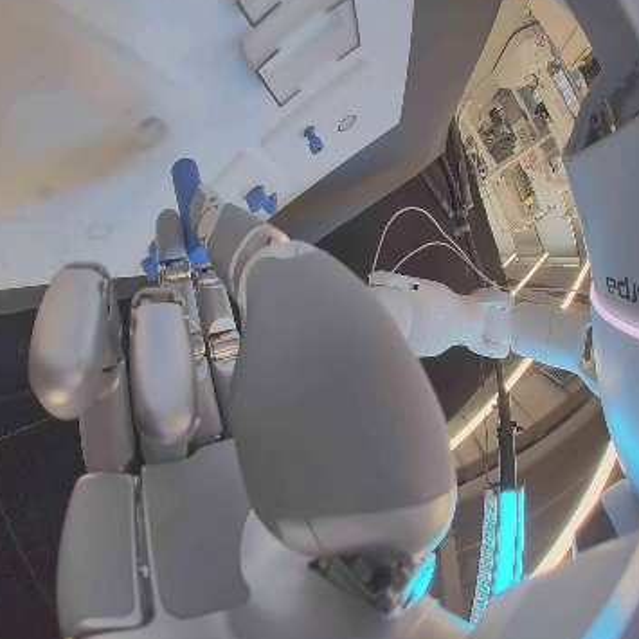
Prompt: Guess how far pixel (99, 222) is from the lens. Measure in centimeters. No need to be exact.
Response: About 14 cm

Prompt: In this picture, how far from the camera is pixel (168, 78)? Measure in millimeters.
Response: About 87 mm

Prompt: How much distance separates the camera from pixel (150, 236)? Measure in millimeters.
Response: About 210 mm

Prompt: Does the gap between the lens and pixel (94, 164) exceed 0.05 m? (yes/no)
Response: Yes

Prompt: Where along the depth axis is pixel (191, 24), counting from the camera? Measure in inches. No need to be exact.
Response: About 3 in

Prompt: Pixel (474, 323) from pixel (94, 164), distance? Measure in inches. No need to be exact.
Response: About 23 in

